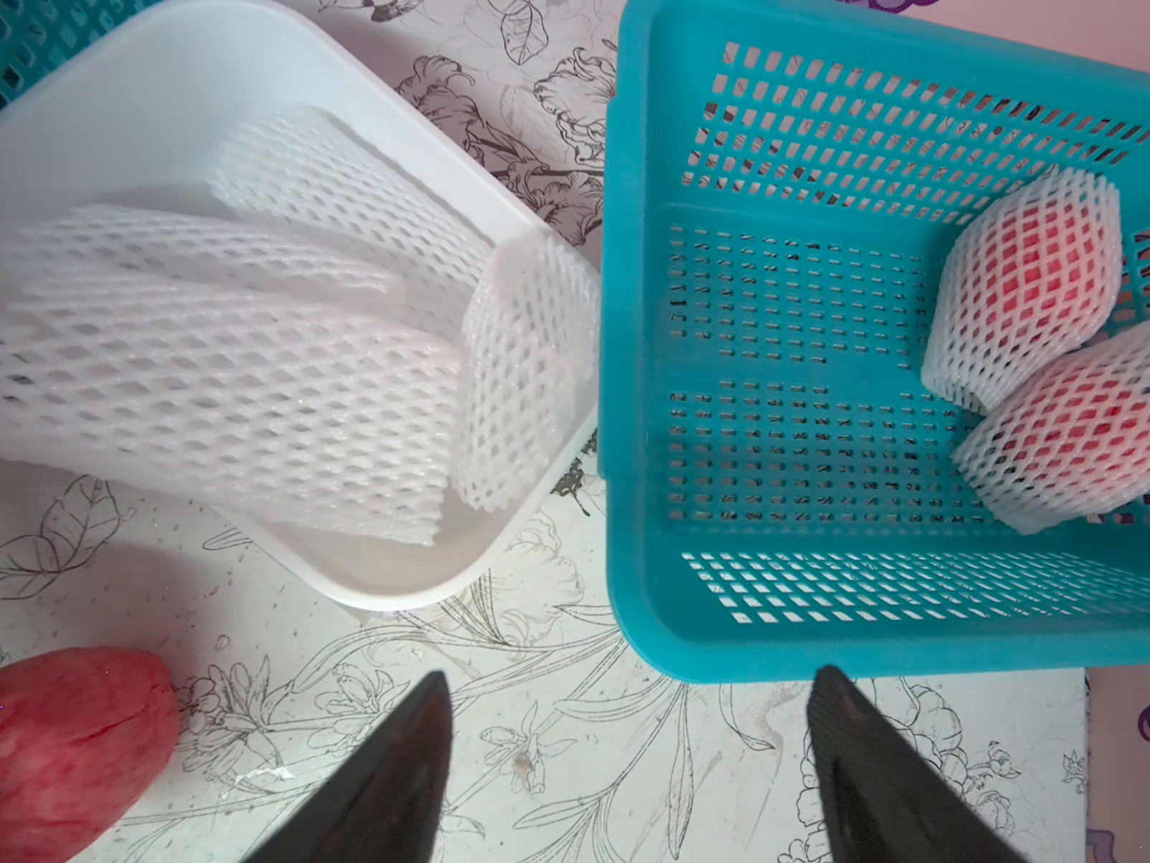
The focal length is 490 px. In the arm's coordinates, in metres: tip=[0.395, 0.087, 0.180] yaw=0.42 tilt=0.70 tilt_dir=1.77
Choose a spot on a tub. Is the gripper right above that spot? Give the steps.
Tub: pixel (177, 75)
Going straight down, the gripper lands at: (574, 597)
Offset right in the image ≈ -0.184 m
Offset up in the image ≈ 0.209 m
Image right, in the arm's axes = (cos(yaw), sin(yaw)) = (cos(0.42), sin(0.42)) = (0.913, 0.408)
Image up, in the arm's axes = (-sin(yaw), cos(yaw)) = (-0.408, 0.913)
Move = offset right × image right + offset up × image up = -0.184 × (0.913, 0.408) + 0.209 × (-0.408, 0.913) = (-0.253, 0.116) m
Target = tip + move = (0.395, 0.087) + (-0.253, 0.116) = (0.142, 0.203) m
Distance to move = √((-0.253)² + 0.116²) = 0.278 m
Lined up (within 0.02 m)? 0.278 ≥ 0.02, so no
